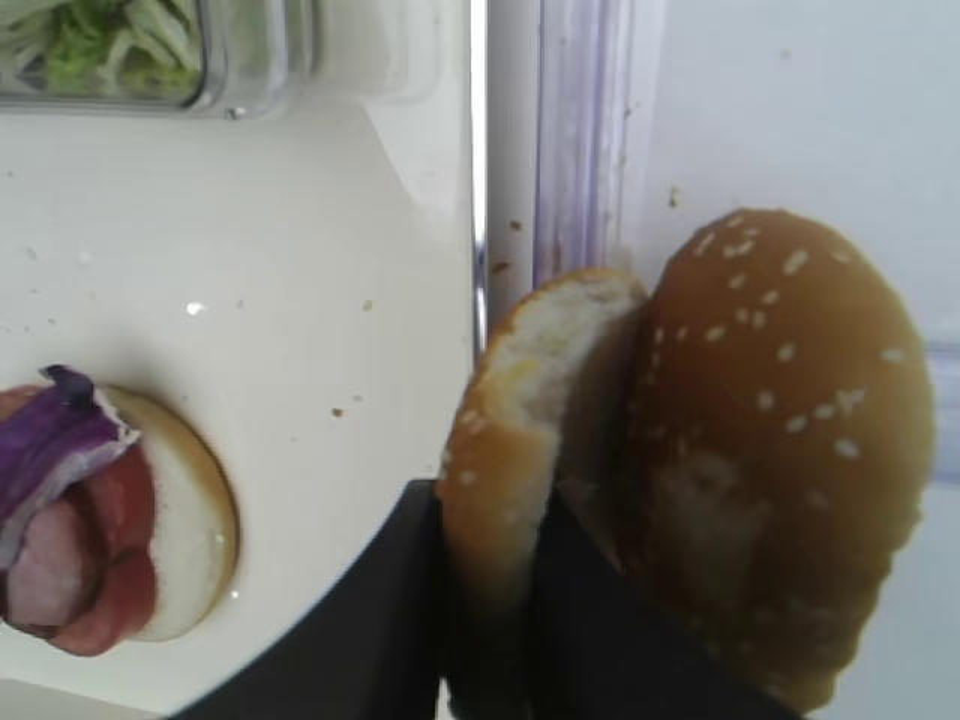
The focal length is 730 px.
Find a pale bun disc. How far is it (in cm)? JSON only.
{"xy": [195, 528], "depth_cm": 21.8}
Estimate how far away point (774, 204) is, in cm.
16.3
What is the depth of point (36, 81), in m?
0.18
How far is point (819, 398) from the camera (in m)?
0.10
